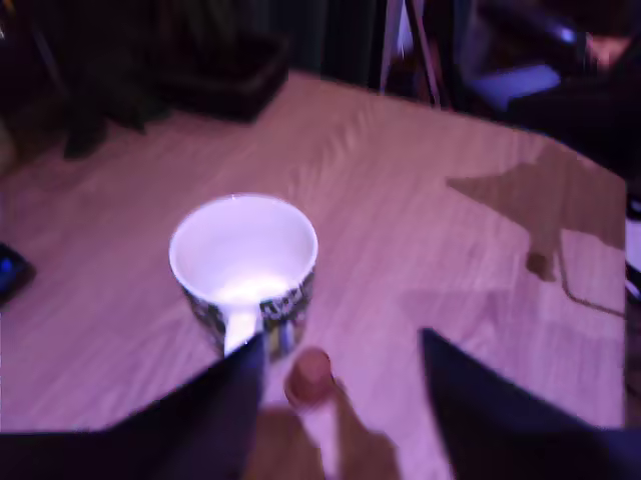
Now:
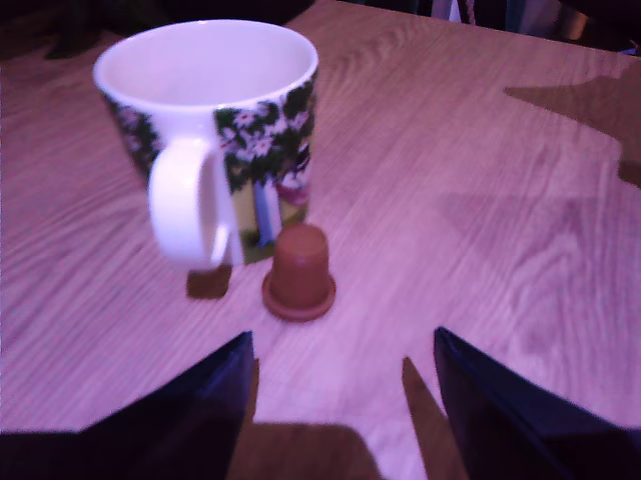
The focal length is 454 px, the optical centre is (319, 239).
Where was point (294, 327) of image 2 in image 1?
[310, 415]
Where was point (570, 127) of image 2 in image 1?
[494, 219]
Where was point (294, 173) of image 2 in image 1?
[303, 311]
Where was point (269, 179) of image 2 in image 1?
[289, 322]
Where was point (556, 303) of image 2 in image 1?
hidden
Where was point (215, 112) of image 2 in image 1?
[261, 303]
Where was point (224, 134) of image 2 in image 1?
[265, 310]
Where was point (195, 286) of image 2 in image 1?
hidden
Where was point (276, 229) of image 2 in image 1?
[291, 344]
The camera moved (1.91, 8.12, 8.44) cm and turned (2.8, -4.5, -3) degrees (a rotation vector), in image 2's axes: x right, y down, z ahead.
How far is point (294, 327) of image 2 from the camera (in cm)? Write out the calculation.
In image 1: (310, 415)
Lens distortion: small
Corrected for the turn = (310, 415) rotated by (-2.8, 4.5, 3) degrees = (336, 441)
Parallax in y = 441 − 327 = 114 px
Pixels from centre = 441 − 239 = 202 px
Depth = (focal length × move down − pixels from centre × move ahead) / parallax = (454 × 8.12 − 202 × 8.44) / 114 = (3686.48 − 1704.88) / 114 = 1981.6 / 114 = 17.4 cm
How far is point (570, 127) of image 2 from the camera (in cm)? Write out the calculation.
In image 1: (494, 219)
Lens distortion: small
Corrected for the turn = (494, 219) rotated by (-2.8, 4.5, 3) degrees = (536, 251)
Parallax in y = 251 − 127 = 124 px
Pixels from centre = 251 − 239 = 12 px
Depth = (focal length × move down − pixels from centre × move ahead) / parallax = (454 × 8.12 − 12 × 8.44) / 124 = (3686.48 − 101.28) / 124 = 3585.2 / 124 = 28.9 cm
